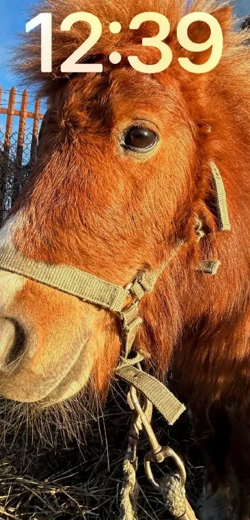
Tell me the distance from the camera to the point at (62, 212).

0.548 metres.

Tell me the distance from the camera to the beige nylon strap @ (153, 392).

0.607 metres.

Tell me the distance from the camera to the metal ring @ (160, 459).

0.588 metres.

Tell me the distance from the camera to the point at (56, 220).

0.547 metres.

Tell me the distance from the camera to the point at (218, 228).

0.607 metres.

Tell me the distance from the camera to the point at (244, 308).

0.668 metres.

How far do you reckon the beige nylon strap @ (153, 392) is from the metal ring @ (160, 459)?

0.068 metres.

Taking depth into account, what's the distance between the point at (62, 212) and the point at (56, 220)?

0.010 metres.

